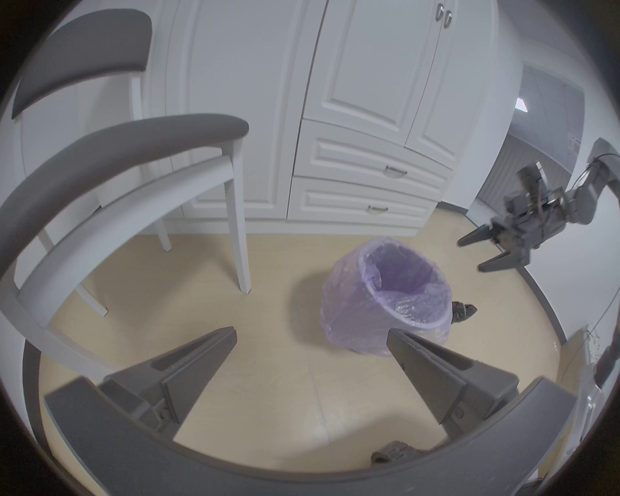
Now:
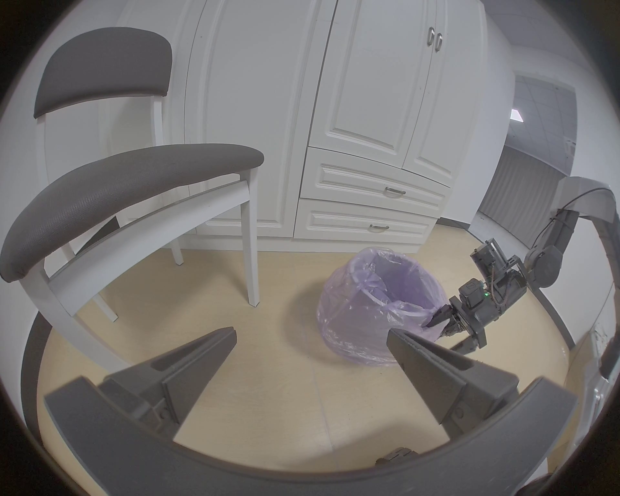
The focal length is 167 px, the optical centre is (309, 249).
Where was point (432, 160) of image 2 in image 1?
[436, 140]
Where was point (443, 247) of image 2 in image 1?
[441, 231]
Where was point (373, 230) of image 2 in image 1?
[372, 211]
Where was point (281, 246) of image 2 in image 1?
[274, 228]
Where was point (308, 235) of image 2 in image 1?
[303, 216]
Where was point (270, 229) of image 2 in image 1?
[261, 210]
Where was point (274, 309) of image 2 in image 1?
[267, 295]
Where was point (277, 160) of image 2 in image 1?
[268, 133]
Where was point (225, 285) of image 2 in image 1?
[215, 272]
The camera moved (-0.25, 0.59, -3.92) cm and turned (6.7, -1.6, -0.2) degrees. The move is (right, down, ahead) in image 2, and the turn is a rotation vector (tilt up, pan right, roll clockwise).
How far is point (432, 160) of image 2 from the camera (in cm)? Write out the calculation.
Same point in image 1: (436, 140)
Lens distortion: too large to triangulate
Estimated depth: about 58.9 cm
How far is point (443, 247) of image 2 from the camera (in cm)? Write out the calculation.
Same point in image 1: (441, 231)
Lens distortion: too large to triangulate
Estimated depth: about 114.0 cm
